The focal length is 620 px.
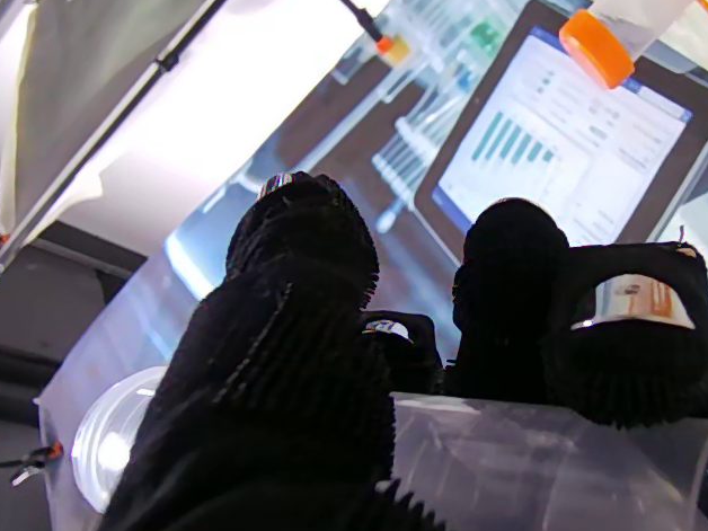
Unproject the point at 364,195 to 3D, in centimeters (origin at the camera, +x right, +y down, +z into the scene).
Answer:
(2.3, -10.9, 99.6)

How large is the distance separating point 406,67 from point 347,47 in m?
0.12

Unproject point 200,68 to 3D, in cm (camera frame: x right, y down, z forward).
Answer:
(-31.6, -42.2, 146.8)

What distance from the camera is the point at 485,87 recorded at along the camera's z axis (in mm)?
938

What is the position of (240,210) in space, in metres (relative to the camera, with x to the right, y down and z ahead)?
(-0.186, -0.094, 1.152)

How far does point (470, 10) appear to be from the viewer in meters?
1.02

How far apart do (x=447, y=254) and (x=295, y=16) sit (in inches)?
26.09

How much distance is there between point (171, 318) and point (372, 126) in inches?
18.81

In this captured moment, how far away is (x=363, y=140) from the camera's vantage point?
41.49 inches

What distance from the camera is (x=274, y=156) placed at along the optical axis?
1.15 metres

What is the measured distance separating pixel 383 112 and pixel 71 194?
0.83m

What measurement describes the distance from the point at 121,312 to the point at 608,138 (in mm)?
933

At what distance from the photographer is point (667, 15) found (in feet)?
0.79

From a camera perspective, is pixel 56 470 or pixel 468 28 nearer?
pixel 468 28

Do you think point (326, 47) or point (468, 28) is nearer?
point (468, 28)

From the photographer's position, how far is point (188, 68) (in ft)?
4.89

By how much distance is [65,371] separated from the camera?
1.30 metres

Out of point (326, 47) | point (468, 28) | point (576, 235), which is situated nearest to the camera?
point (576, 235)

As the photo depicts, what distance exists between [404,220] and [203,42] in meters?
0.81

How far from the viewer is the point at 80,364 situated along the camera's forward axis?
1.28 m

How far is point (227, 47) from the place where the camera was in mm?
1400

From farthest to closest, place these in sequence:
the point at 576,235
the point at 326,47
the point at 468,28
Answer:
the point at 326,47 > the point at 468,28 > the point at 576,235
